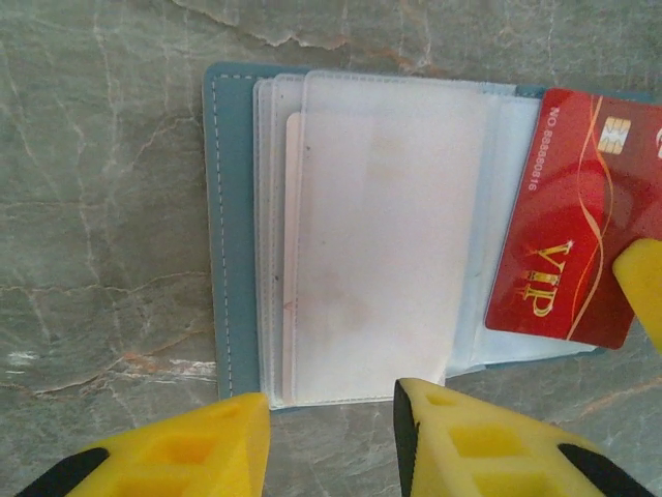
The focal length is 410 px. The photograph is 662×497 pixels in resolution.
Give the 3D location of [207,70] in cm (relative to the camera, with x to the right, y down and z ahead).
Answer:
(-3.1, -4.7, 10.7)

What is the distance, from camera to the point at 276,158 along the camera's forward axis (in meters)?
0.113

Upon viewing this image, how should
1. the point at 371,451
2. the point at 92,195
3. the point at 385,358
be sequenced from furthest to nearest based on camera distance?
the point at 371,451 → the point at 385,358 → the point at 92,195

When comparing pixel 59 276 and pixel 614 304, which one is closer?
pixel 59 276

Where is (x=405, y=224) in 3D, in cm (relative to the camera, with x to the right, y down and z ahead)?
(2.4, -0.8, 12.3)

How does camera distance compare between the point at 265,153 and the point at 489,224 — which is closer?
the point at 265,153

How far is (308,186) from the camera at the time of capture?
0.377 feet

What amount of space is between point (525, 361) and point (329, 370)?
8.8 centimetres

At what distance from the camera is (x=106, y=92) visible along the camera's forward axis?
0.333 ft

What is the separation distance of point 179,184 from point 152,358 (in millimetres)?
52

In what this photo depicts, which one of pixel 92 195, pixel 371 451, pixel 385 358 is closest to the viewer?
pixel 92 195

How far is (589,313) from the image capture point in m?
0.149

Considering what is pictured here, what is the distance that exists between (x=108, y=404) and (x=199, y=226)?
60 millimetres

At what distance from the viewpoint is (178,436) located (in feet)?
0.232

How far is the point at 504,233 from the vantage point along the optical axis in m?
0.141

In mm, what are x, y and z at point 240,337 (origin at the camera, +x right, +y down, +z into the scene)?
(-27, 27, 127)

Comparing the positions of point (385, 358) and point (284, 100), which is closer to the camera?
point (284, 100)

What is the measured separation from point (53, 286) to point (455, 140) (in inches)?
4.72

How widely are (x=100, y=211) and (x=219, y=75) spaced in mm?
48

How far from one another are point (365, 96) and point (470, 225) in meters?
0.053

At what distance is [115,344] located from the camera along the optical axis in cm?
11.6

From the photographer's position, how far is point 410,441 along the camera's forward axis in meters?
0.073

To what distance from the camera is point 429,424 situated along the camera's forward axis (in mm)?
67
